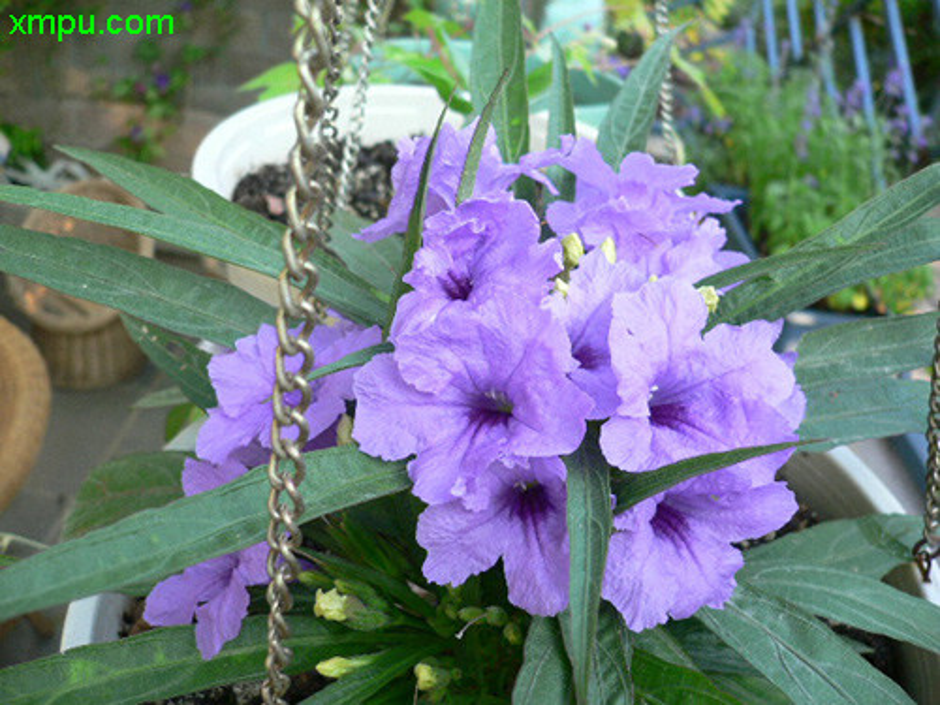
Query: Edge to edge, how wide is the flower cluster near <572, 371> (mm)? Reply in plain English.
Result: It measures about 121 mm.
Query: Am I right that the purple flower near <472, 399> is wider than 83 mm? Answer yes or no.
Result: no
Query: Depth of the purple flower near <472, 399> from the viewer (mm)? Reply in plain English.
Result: The depth is 316 mm.
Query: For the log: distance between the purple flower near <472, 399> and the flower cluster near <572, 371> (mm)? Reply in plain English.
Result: Around 23 mm, point to point.
